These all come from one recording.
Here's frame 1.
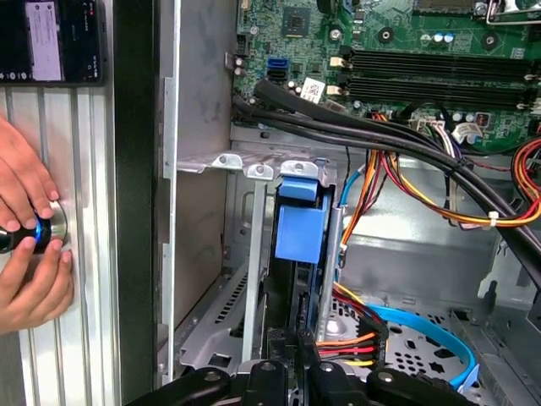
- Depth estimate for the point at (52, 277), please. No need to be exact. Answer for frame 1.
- approximately 0.36 m
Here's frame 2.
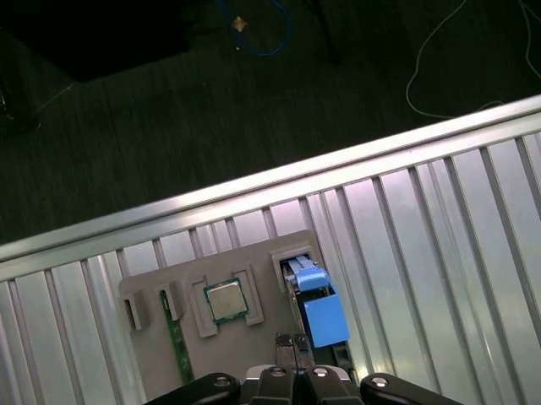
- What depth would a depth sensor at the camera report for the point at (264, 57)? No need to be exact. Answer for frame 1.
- approximately 0.28 m
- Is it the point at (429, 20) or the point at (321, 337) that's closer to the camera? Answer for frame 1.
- the point at (321, 337)
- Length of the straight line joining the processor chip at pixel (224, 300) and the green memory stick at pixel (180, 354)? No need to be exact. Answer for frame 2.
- approximately 0.06 m
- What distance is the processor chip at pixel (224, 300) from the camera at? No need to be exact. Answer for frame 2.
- approximately 0.32 m
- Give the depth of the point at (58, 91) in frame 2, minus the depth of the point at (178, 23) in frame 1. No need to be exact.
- 1.02 m
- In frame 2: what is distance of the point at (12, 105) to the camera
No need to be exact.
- approximately 1.16 m
